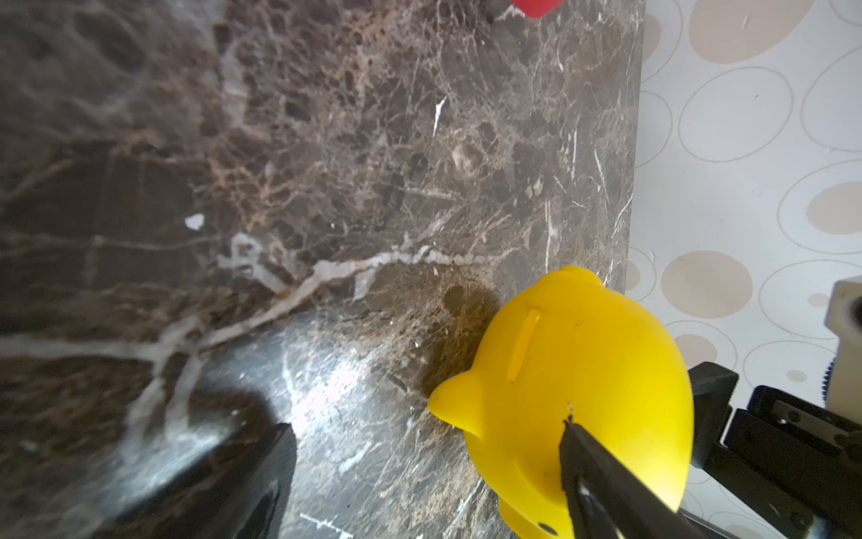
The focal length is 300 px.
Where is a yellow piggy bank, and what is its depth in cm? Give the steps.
Position in the image: (576, 354)
Edges: (484, 478), (677, 347)
Size in the image = sqrt((677 - 484)^2 + (478 - 347)^2) = 233 px
Physical size: about 9.8 cm
Depth = focal length * physical size / size in the image = 300 * 9.8 / 233 = 12.6 cm
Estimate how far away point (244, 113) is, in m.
0.082
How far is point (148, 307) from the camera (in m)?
0.073
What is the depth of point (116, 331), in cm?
6.9
